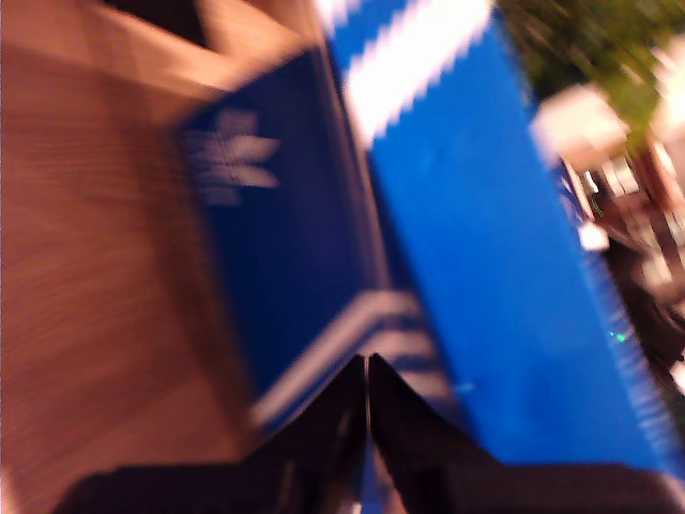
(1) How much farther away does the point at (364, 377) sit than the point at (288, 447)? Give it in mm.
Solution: 31 mm
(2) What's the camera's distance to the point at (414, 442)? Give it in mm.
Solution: 85 mm
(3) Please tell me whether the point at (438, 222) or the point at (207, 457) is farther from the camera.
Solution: the point at (207, 457)
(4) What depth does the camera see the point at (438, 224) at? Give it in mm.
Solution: 95 mm
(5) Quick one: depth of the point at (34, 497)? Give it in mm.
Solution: 219 mm
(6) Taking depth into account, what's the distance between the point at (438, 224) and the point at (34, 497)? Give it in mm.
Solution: 232 mm
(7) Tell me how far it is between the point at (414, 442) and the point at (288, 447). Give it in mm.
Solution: 22 mm
